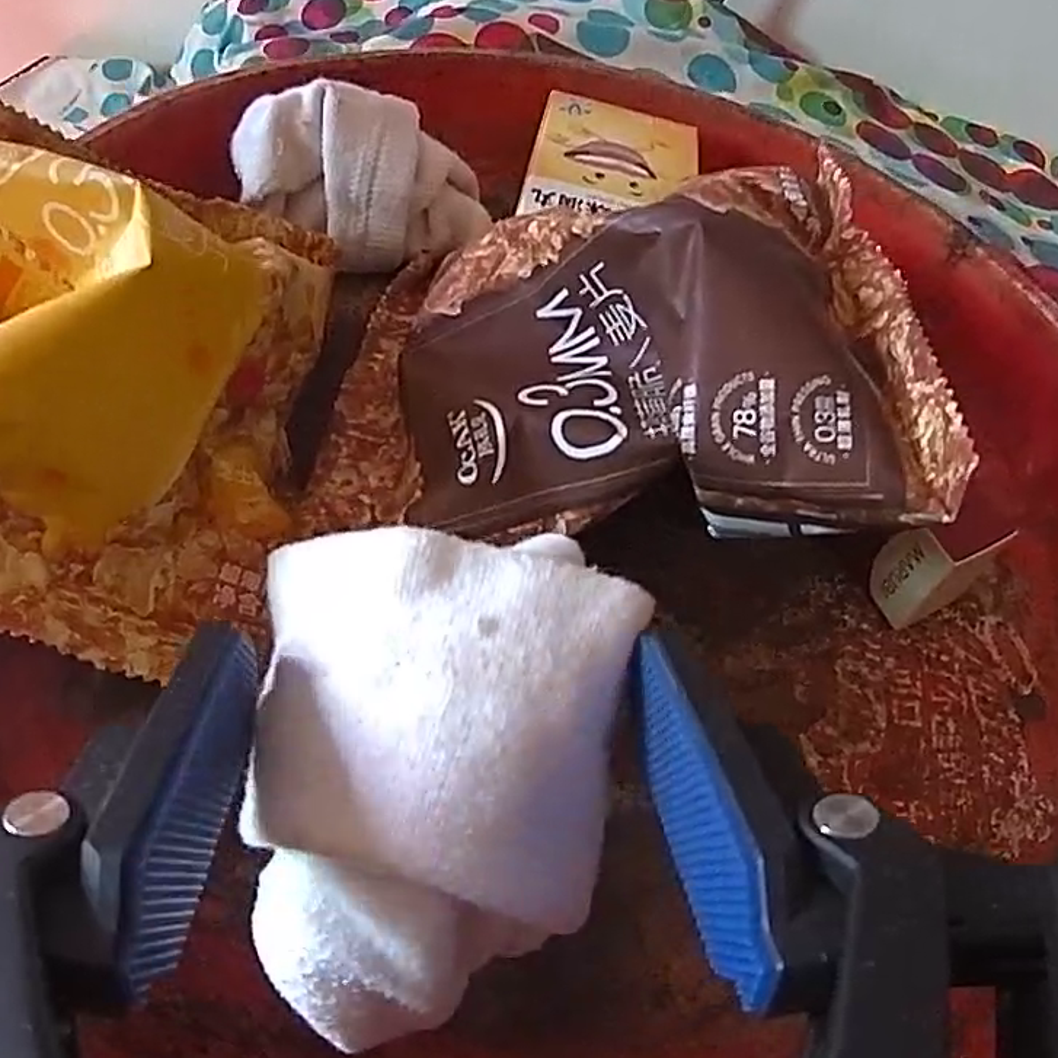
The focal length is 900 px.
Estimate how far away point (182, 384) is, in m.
0.145
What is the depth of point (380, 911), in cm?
9.9
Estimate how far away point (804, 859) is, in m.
0.070
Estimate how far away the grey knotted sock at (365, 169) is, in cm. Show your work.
Real size ≈ 4.1 cm
Endpoints: (323, 231), (412, 102)
Size in the image = √((412 − 323)² + (231 − 102)²) = 157 px
Depth = focal length × real size / size in the image = 900 × 4.1 / 157 = 23.5 cm
